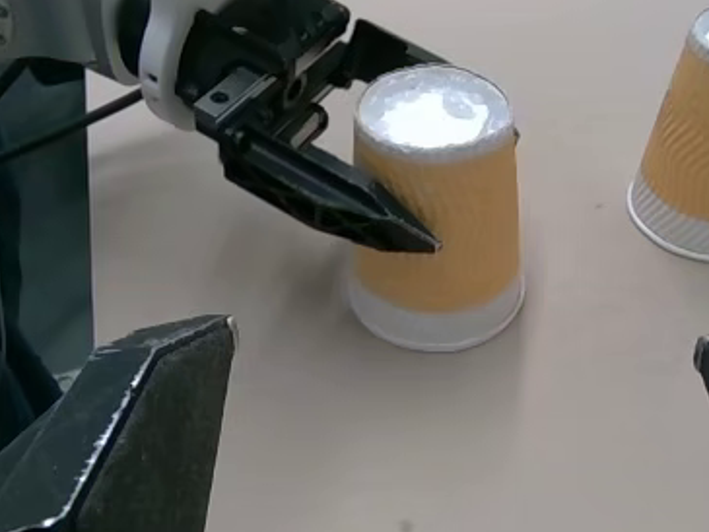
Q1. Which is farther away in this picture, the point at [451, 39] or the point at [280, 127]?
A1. The point at [451, 39] lies farther out.

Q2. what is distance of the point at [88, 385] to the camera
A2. That's 73mm.

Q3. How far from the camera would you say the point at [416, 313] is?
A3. About 281mm from the camera.

